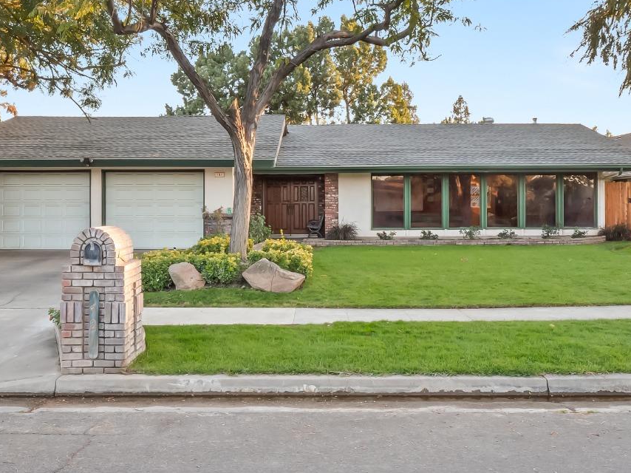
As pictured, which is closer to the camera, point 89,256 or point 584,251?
point 89,256

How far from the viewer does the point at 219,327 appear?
26.2 feet

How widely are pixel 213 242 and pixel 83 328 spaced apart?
6.29 m

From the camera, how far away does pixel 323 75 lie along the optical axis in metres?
37.8

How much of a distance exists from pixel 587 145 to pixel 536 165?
3.31 meters

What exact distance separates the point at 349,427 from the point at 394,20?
866cm

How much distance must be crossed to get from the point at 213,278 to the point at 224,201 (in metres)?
7.64

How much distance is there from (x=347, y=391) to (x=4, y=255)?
1394cm

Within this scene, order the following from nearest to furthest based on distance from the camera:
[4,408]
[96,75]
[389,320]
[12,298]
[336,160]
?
[4,408] → [389,320] → [12,298] → [96,75] → [336,160]

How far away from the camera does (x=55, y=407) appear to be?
5608 millimetres

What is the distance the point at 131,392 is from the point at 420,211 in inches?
597

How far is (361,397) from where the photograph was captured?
5885mm

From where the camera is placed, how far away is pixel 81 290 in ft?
20.4

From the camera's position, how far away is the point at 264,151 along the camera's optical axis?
18.9 meters

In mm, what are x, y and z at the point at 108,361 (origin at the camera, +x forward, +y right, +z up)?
(6211, -1978, -1193)

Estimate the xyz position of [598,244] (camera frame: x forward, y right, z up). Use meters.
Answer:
(19.32, 8.32, -0.21)

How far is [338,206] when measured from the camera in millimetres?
19952

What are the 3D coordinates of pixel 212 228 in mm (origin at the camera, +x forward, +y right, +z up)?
(18059, -2894, 249)

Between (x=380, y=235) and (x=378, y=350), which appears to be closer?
(x=378, y=350)

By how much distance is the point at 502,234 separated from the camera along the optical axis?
19950mm

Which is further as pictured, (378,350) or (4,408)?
(378,350)

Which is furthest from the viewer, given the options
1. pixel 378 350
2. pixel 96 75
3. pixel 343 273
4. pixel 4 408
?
pixel 96 75

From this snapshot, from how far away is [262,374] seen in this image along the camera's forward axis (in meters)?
6.19
